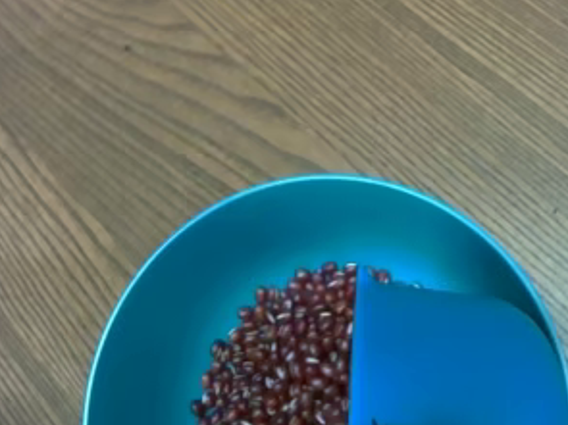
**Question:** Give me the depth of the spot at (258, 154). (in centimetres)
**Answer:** about 35.3 centimetres

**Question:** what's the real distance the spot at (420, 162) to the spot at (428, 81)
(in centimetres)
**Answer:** about 4.7 centimetres

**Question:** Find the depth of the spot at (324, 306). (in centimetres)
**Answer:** about 26.4 centimetres

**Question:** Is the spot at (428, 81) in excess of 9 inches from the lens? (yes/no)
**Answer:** yes

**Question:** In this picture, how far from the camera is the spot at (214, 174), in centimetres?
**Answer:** about 35.6 centimetres

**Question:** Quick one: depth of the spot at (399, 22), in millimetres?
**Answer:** about 354 millimetres

